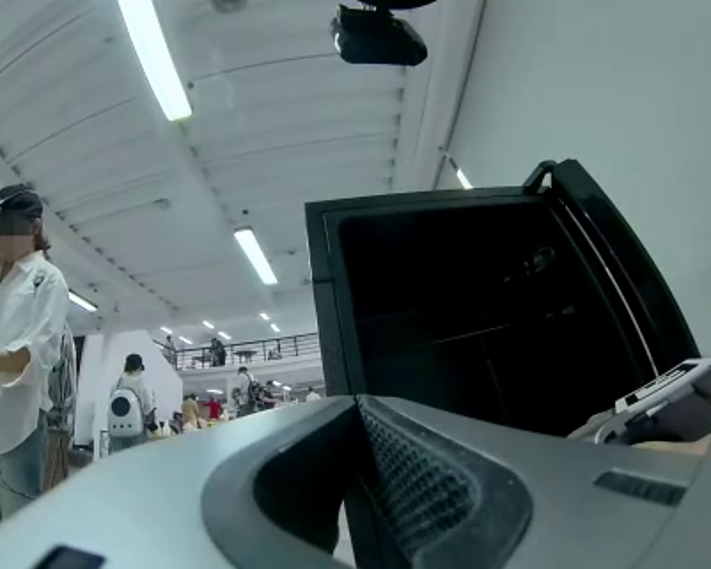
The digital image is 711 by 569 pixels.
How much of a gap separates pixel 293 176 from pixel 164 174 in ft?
4.332

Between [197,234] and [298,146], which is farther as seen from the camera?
[197,234]

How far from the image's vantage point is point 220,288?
164.80 inches

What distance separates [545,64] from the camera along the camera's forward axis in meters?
1.046

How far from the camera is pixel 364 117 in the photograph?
217.6 centimetres

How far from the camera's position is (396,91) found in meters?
1.985

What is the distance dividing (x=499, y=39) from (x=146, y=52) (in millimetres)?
2244

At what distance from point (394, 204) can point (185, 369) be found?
17.119ft

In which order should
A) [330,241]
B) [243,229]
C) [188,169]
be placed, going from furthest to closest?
[243,229] → [188,169] → [330,241]

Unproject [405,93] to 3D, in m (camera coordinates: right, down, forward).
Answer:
(0.440, -1.672, 1.999)

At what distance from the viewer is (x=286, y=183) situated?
8.821 ft

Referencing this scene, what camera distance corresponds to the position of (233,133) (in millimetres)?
2032

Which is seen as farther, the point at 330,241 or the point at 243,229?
the point at 243,229

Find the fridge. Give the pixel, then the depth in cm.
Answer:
(483, 295), 46.3 cm

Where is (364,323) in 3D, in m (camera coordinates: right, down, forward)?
(0.018, 0.080, 0.546)

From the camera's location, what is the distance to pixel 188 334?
4398mm

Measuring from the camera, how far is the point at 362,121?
7.239 ft

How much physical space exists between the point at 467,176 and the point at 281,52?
181.6 centimetres
